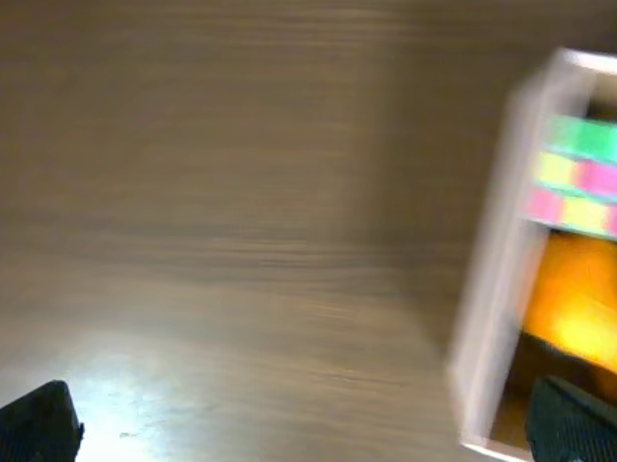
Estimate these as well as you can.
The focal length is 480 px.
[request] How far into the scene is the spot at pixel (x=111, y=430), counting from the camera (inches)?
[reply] 15.1 in
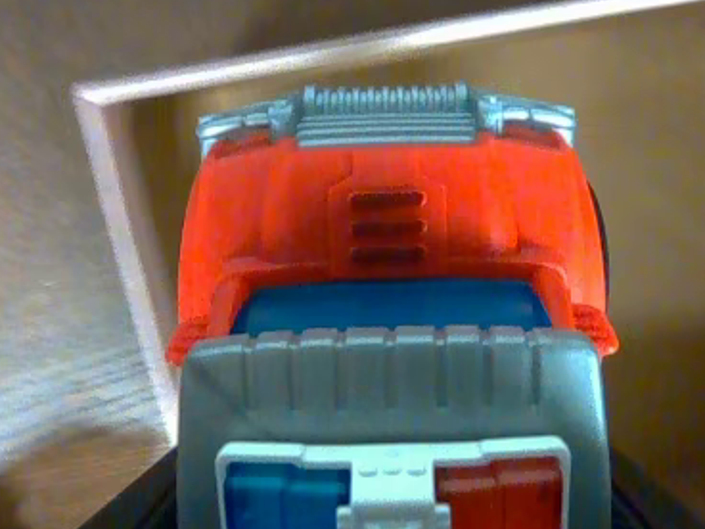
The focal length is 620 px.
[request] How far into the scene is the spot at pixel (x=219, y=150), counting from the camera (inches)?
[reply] 3.4 in
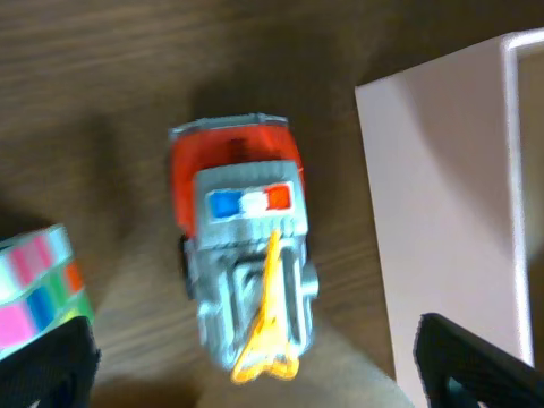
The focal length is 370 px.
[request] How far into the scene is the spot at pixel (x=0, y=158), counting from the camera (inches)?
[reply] 6.9 in
